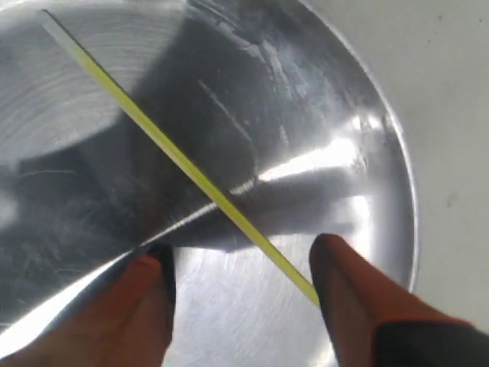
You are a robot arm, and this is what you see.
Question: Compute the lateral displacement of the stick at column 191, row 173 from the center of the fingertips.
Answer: My estimate is 1.0 inches to the left.

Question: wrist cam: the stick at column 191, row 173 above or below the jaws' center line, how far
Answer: Offset is 0.4 inches up.

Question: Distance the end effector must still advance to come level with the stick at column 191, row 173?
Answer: Still 2.4 inches.

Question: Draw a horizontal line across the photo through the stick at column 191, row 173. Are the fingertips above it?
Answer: No.

